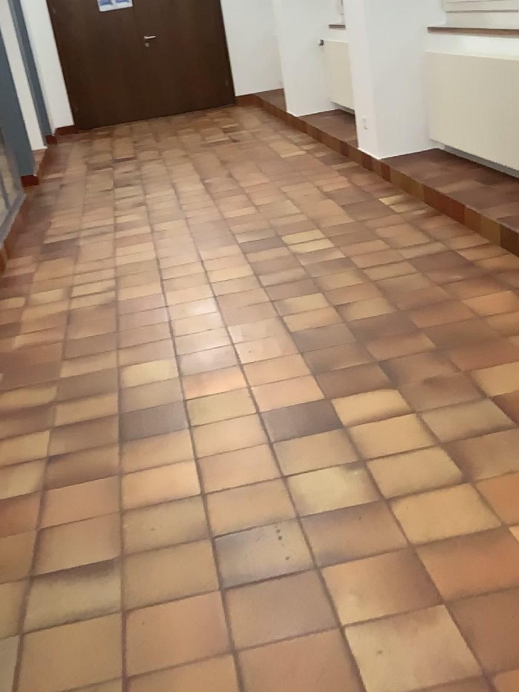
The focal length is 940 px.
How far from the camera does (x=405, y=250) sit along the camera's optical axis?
488cm

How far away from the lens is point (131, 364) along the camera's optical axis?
12.8 ft

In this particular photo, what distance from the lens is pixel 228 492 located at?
2.76 metres

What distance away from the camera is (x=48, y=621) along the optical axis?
2.30 meters

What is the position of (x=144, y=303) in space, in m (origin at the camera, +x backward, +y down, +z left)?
(-4.66, -0.21, 0.57)

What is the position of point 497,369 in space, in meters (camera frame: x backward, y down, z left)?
(-3.28, 0.08, -0.84)

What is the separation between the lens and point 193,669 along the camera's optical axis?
80.1 inches

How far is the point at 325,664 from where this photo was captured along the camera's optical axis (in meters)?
1.98

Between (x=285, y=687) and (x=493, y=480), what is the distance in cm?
94

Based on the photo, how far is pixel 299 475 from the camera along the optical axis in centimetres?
279

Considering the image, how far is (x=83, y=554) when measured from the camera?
2561mm

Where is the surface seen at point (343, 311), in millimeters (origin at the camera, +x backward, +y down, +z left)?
(-4125, -147, -369)

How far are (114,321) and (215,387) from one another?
1.11 meters

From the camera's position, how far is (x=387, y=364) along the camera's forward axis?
3.49 meters
